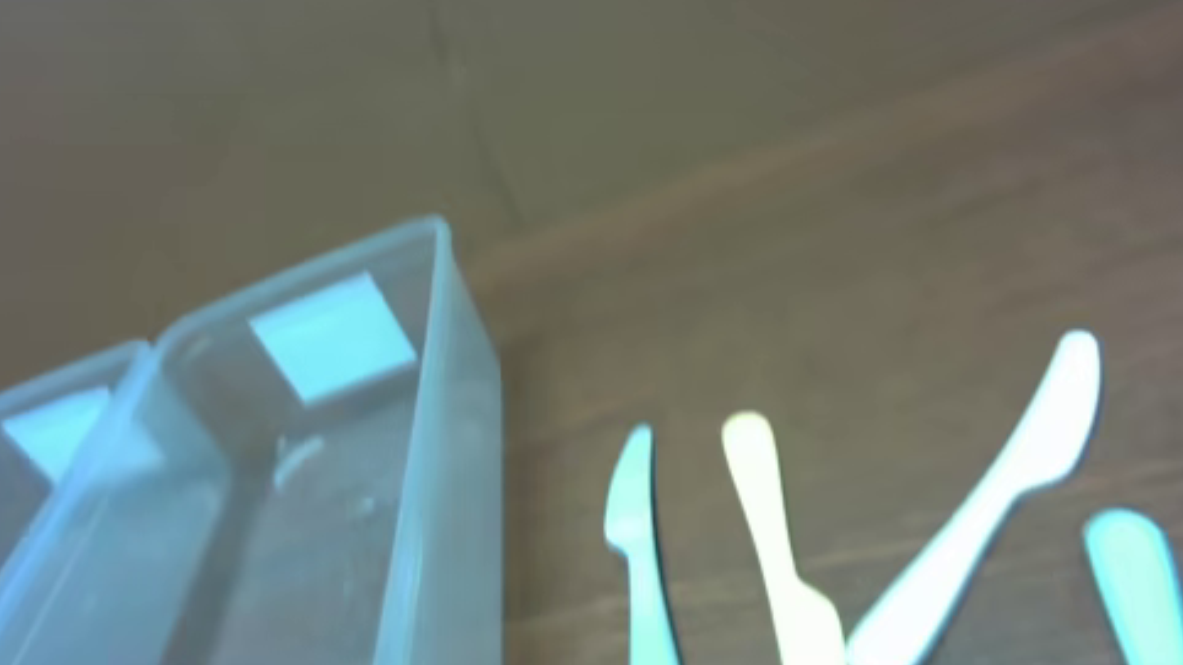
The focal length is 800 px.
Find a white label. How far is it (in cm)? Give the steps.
Position in the image: (330, 334)
Endpoints: (314, 294), (352, 385)
Apparent span = √((352 - 314)² + (385 - 294)²) = 99 px
Physical span ≈ 6.1 cm
Distance = focal length · physical span / apparent span = 800 · 6.1 / 99 = 49.3 cm
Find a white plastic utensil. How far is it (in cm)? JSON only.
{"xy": [899, 629], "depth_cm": 27.1}
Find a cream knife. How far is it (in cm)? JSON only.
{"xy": [811, 646], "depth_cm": 27.9}
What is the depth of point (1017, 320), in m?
0.355
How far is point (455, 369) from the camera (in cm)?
37.3
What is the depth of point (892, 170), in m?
0.486
